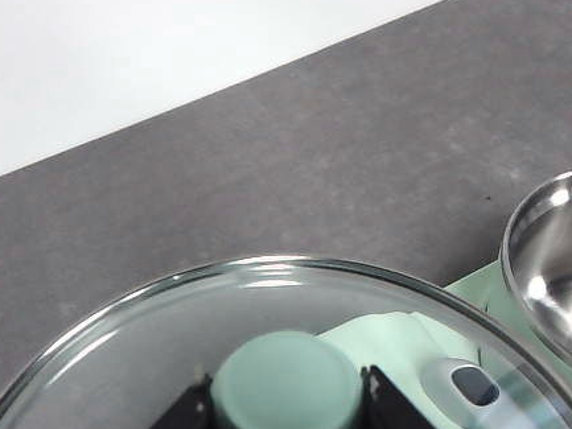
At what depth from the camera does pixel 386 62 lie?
0.682 m

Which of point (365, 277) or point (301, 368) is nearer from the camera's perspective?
point (301, 368)

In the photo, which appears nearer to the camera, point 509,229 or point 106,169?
point 509,229

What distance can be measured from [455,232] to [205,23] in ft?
1.078

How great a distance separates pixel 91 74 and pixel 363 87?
279 mm

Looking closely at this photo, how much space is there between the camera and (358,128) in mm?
611

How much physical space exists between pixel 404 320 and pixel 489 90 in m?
0.509

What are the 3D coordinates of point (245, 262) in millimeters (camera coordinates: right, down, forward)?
(-13, 15, 191)

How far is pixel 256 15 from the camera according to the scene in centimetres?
64.7

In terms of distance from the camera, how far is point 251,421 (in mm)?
103

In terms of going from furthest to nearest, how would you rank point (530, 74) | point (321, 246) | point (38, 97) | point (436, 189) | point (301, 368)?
point (530, 74)
point (38, 97)
point (436, 189)
point (321, 246)
point (301, 368)

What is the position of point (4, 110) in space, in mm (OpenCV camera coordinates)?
(-266, -98, 579)

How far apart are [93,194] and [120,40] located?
15.1 centimetres

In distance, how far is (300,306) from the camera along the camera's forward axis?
184 millimetres

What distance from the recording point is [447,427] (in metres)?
0.269

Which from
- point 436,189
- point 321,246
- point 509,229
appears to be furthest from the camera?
point 436,189

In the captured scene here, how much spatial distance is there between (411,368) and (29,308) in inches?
15.41

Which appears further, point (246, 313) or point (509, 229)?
point (509, 229)

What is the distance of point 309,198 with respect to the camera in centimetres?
55.2

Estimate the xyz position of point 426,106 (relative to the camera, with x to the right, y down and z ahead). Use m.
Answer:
(0.144, -0.111, 0.624)

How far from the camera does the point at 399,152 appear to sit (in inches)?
22.91

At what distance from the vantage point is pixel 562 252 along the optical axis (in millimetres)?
366

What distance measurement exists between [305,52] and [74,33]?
261 millimetres
